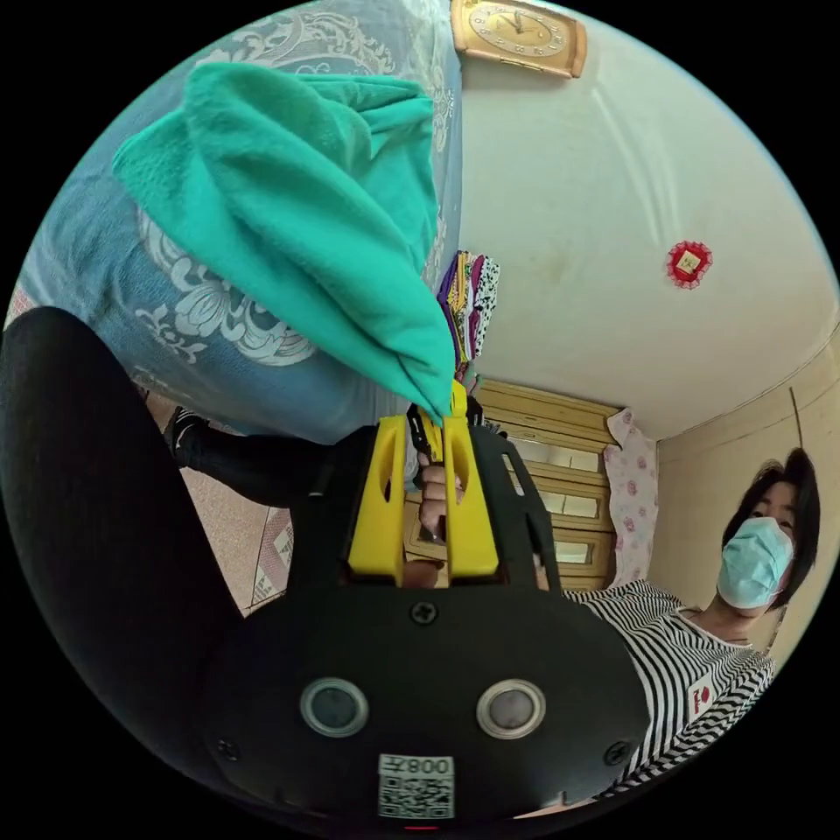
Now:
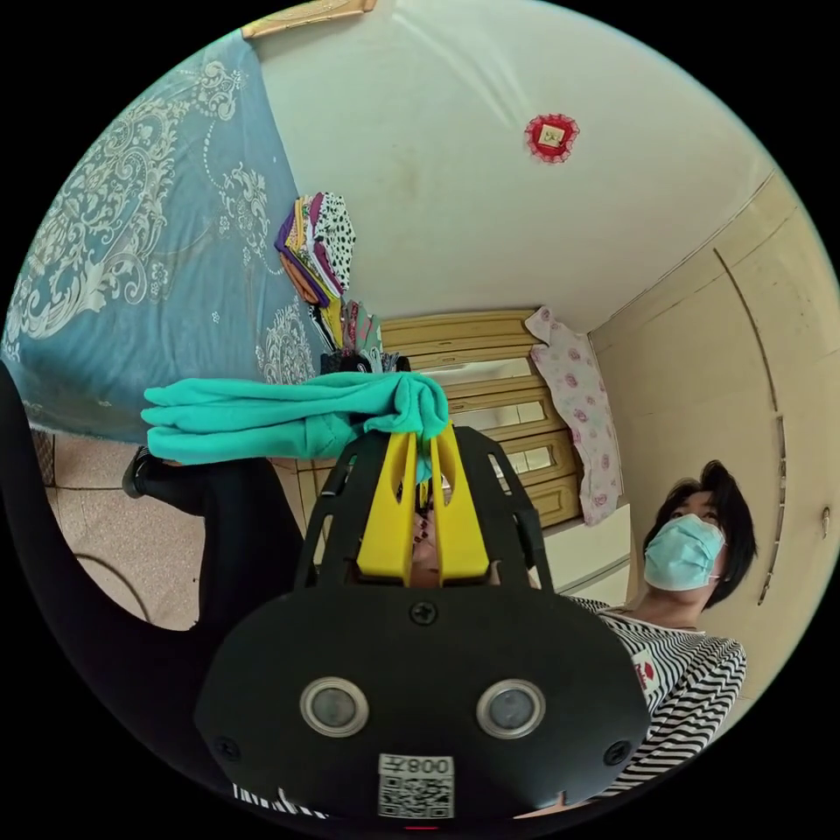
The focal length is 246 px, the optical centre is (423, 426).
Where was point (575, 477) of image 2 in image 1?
[603, 581]
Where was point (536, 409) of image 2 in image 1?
[592, 507]
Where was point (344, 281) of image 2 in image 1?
[479, 347]
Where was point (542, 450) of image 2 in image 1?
[584, 546]
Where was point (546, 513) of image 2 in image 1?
hidden
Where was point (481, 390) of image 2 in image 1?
[549, 473]
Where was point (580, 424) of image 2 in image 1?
[626, 533]
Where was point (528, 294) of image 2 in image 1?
[618, 394]
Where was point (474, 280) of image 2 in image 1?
[576, 370]
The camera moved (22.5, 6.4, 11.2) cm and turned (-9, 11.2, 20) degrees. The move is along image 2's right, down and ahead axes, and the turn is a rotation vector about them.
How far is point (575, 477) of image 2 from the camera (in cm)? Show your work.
In image 1: (603, 581)
Lens distortion: too large to triangulate
Estimated depth ≈ 194.2 cm
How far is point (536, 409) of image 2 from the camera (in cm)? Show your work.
In image 1: (592, 507)
Lens distortion: too large to triangulate
Estimated depth ≈ 205.1 cm
